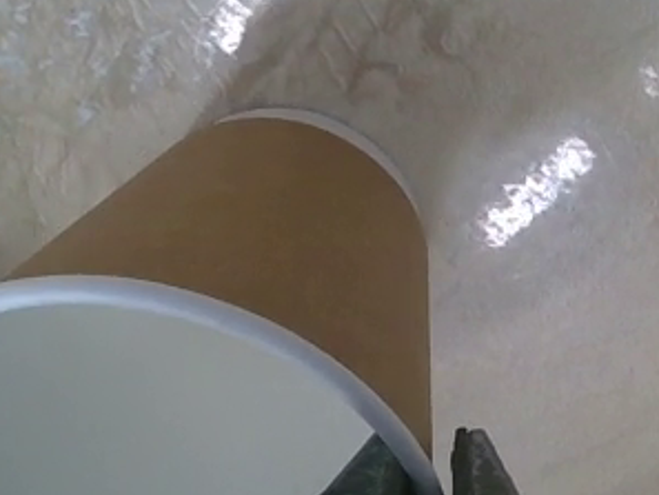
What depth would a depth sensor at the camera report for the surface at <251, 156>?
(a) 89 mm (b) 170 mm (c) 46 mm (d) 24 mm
(b) 170 mm
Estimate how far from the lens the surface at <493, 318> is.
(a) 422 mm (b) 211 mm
(b) 211 mm
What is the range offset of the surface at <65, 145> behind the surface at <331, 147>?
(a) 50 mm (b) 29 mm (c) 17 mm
(b) 29 mm
